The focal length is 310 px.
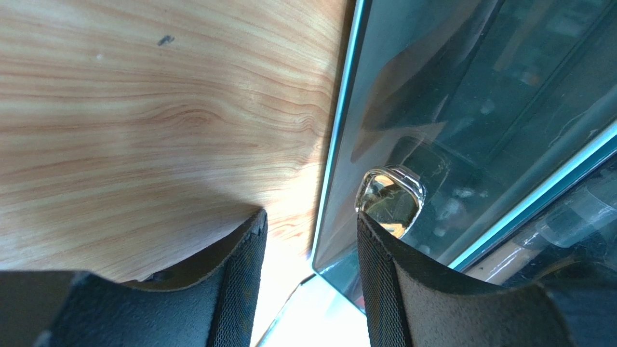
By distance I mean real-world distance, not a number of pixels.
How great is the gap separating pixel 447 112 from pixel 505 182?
0.107 ft

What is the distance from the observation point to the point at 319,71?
4.64 inches

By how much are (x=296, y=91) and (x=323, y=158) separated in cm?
6.5

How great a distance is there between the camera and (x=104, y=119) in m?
0.063

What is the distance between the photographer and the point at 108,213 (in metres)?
0.077

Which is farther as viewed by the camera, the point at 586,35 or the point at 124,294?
the point at 586,35

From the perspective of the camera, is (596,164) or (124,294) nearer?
(124,294)

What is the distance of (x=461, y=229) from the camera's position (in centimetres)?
13.4

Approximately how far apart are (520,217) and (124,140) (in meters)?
0.124

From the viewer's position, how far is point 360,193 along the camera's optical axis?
0.142 meters

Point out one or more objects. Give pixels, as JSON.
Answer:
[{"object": "clear knob", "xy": [390, 200]}]

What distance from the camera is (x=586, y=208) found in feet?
0.319

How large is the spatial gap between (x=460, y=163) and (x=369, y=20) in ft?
0.208

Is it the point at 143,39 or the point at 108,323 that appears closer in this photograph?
the point at 108,323

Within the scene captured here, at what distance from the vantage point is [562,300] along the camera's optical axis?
0.106 ft

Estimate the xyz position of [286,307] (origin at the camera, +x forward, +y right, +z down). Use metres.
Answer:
(0.333, -0.029, 0.139)

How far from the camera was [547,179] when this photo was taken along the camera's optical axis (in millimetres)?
98

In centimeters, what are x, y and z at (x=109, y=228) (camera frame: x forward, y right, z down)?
(8.0, -5.3, 1.3)
